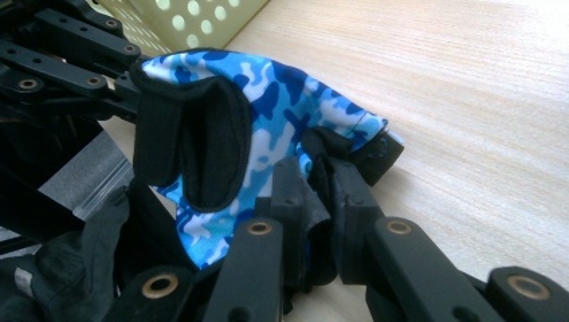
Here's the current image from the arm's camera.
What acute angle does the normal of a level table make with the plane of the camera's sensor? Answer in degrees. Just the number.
52
